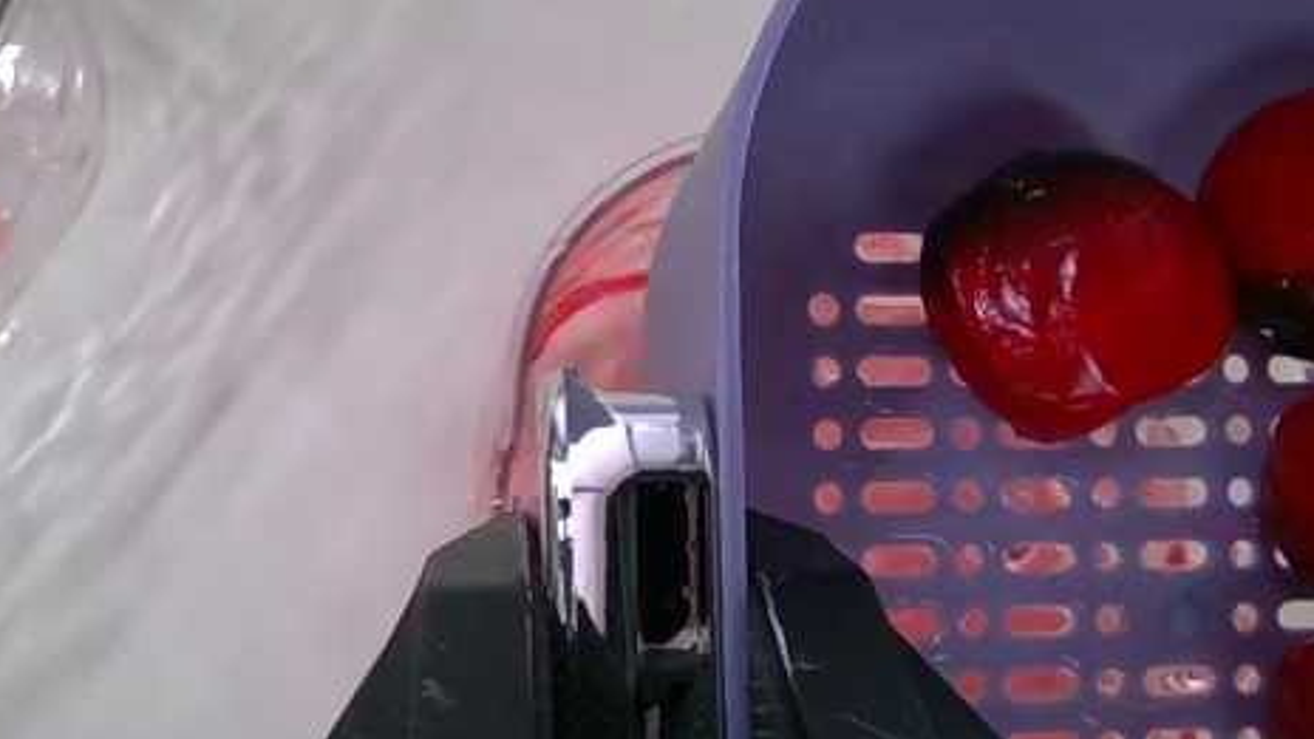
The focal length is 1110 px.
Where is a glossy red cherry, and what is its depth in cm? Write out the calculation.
Position in the image: (1074, 281)
Edges: (1002, 168), (1144, 400)
Apparent span = sqrt((1144 - 1002)^2 + (400 - 168)^2) = 272 px
True span ≈ 2.9 cm
Distance = focal length * true span / apparent span = 1110 * 2.9 / 272 = 11.8 cm
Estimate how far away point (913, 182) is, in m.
0.121
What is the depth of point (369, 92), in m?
0.233
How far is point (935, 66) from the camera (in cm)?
11.3
